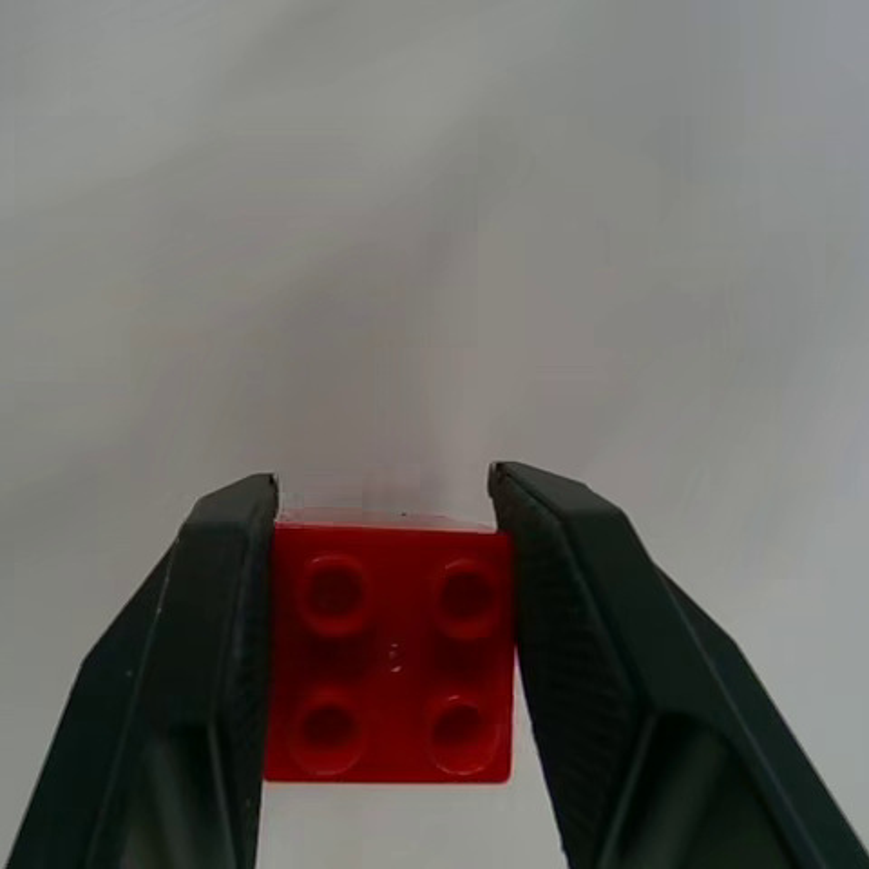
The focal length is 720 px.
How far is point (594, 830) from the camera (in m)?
0.065
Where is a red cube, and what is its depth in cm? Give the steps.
Pixel: (390, 654)
Endpoints: (388, 782), (394, 523)
Apparent size = √((394 - 388)² + (782 - 523)²) = 259 px
Real size ≈ 3.1 cm
Distance = focal length · real size / apparent size = 720 · 3.1 / 259 = 8.6 cm
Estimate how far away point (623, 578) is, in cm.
6.6
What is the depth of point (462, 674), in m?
0.084
